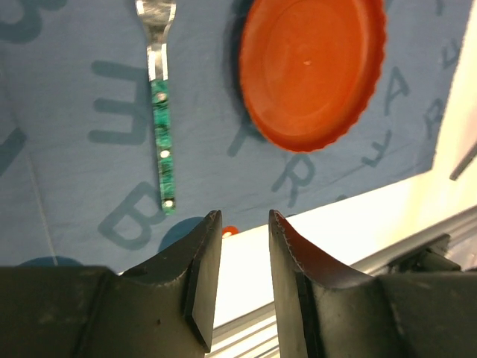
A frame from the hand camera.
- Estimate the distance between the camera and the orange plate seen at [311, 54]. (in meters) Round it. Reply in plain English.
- The distance between the camera and the orange plate comes out to 0.28 meters.
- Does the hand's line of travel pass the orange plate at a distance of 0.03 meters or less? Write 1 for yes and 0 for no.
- 0
